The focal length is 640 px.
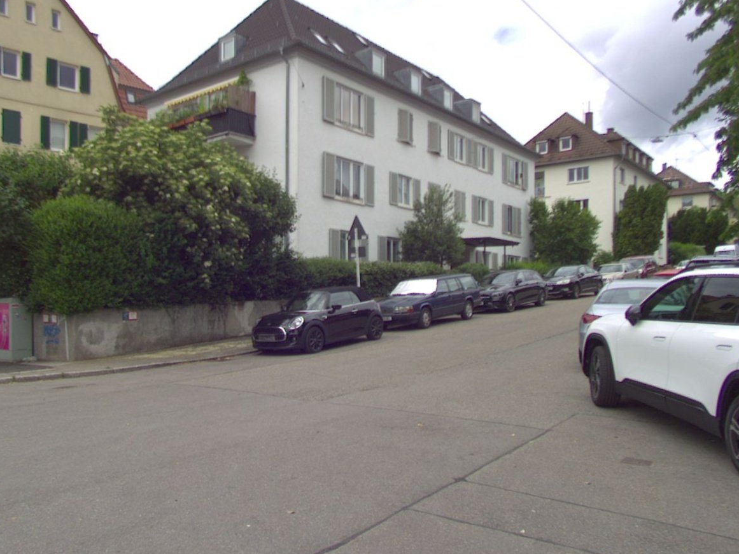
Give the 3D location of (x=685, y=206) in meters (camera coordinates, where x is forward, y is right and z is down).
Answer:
(82.50, 37.74, -8.21)

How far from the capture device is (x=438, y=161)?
1284 inches

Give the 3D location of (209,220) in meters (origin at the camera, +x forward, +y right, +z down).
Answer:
(15.58, -4.01, -1.38)

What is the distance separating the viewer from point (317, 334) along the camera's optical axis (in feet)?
48.1

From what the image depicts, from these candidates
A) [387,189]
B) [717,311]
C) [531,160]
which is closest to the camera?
[717,311]

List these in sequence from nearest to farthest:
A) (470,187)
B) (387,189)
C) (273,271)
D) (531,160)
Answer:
(273,271) < (387,189) < (470,187) < (531,160)

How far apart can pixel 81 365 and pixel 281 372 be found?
174 inches

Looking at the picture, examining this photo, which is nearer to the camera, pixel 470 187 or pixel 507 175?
pixel 470 187

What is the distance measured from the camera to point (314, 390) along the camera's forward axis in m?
9.01

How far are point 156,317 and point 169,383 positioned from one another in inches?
233

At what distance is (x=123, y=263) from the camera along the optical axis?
46.7 ft

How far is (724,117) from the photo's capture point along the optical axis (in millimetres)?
9418

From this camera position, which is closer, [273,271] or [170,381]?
[170,381]

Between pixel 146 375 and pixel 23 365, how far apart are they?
3.66 metres

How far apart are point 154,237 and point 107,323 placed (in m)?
2.29

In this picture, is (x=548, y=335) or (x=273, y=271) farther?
(x=273, y=271)

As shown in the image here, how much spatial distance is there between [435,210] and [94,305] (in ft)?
57.2

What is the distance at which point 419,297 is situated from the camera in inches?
731

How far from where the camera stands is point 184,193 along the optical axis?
1516cm

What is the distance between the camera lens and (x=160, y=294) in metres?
15.3

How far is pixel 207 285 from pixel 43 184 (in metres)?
4.66

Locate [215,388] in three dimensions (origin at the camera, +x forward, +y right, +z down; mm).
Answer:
(9257, -2299, 1618)

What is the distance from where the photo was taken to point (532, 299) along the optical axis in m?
26.8
